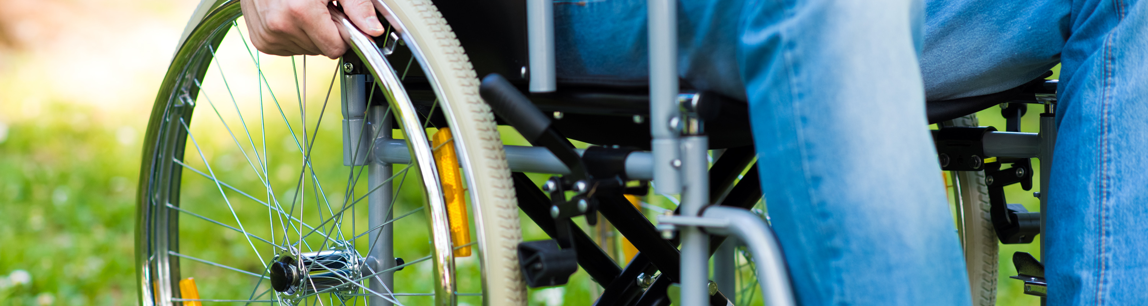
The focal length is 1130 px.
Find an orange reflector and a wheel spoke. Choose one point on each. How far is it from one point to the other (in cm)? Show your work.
Orange reflector: pixel (452, 189), depth ≈ 99.1 cm
Wheel spoke: pixel (243, 194), depth ≈ 130.5 cm
Offset across the image ≈ 27.6 cm
Depth offset = 130.5 − 99.1 = 31.4 cm
Total distance = √(offset across the image² + depth offset²) = √(27.6² + 31.4²) = 41.8 cm
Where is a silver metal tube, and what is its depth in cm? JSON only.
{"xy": [519, 159], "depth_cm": 105.1}
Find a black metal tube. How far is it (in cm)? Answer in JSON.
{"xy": [547, 225], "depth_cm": 117.4}
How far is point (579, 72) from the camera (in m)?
0.983
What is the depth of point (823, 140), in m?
0.776
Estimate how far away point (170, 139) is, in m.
1.332
